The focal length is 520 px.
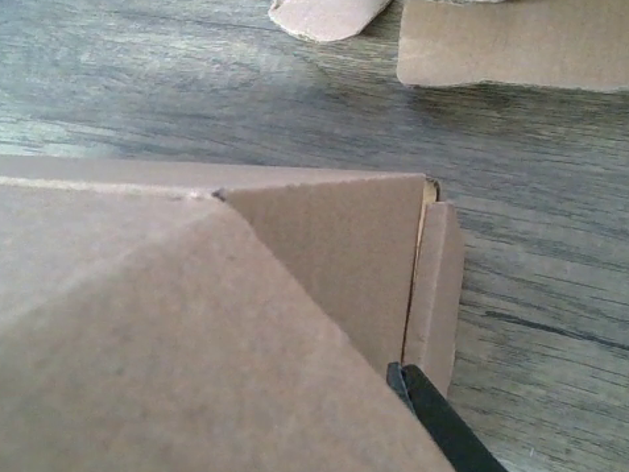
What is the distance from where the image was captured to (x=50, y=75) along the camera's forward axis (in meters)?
0.285

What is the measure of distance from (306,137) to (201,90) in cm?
6.4

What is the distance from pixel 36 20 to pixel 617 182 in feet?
1.057

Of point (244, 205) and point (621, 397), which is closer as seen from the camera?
point (244, 205)

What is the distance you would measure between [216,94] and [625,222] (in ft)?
0.568

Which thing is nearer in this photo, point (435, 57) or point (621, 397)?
point (621, 397)

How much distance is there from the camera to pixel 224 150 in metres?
0.223

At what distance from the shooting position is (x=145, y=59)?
0.851 feet

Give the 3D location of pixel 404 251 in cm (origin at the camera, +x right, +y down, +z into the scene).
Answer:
(2.1, 0.3, 11.8)

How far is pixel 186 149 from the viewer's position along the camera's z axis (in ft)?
0.760

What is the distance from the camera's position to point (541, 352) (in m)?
0.154

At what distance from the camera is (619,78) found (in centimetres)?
15.0

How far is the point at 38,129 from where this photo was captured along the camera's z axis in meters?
0.275

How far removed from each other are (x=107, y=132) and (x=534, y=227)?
0.661ft

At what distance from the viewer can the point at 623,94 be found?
165 mm

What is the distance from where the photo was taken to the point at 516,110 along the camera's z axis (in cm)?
17.8

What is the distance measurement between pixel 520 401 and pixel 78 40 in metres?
0.282

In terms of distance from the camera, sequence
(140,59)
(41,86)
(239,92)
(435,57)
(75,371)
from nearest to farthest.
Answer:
(75,371), (435,57), (239,92), (140,59), (41,86)

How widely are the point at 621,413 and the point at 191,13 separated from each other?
0.247 m

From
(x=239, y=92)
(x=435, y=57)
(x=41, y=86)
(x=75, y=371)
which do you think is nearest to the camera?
(x=75, y=371)

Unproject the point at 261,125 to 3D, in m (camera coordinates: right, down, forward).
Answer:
(-0.022, -0.047, 0.219)

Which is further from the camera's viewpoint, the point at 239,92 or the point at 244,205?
the point at 239,92

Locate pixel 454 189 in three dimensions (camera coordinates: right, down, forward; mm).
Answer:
(49, -17, 179)
